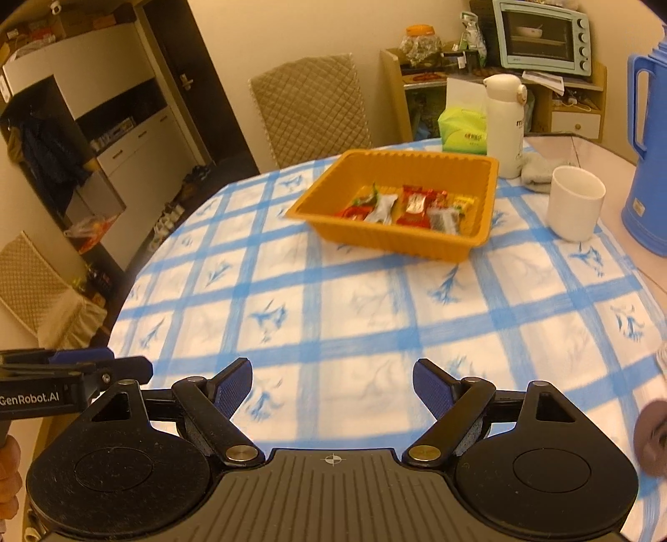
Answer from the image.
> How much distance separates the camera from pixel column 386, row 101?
Somewhere near 1.240 metres.
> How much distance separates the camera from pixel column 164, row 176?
Somewhere near 2.423 metres.
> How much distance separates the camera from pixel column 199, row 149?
Somewhere near 2.877 metres.
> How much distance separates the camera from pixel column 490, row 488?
Somewhere near 0.043 metres.
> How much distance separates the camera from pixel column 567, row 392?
Somewhere near 0.232 metres.
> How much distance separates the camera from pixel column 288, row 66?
Somewhere near 0.986 metres.
